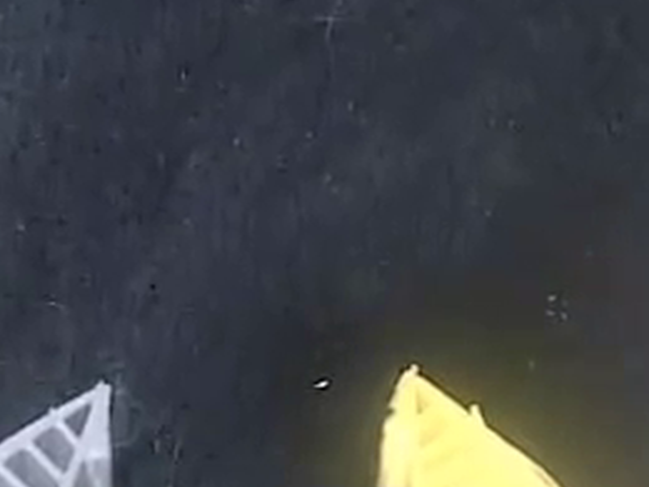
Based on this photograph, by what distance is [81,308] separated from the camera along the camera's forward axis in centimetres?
15.5

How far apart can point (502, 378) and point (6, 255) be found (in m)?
0.072

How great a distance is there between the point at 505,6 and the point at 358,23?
0.020 meters

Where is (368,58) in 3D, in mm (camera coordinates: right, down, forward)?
(6, -25, 157)

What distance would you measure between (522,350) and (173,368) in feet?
0.162

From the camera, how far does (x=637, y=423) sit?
165mm

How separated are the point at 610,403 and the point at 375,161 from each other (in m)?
0.048

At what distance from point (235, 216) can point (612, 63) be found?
5.6 cm

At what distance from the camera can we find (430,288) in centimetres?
16.1

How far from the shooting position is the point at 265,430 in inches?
6.28

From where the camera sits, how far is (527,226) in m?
0.162

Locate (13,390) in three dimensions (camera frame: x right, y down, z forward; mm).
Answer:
(-43, 21, 155)

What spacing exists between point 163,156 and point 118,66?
0.014 m

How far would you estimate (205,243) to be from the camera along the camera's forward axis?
0.156 m

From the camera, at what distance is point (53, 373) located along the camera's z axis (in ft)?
0.511

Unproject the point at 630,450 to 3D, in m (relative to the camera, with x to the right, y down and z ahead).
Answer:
(0.043, 0.029, 0.165)

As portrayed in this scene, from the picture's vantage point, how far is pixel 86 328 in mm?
156

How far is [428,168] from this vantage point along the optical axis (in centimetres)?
16.0
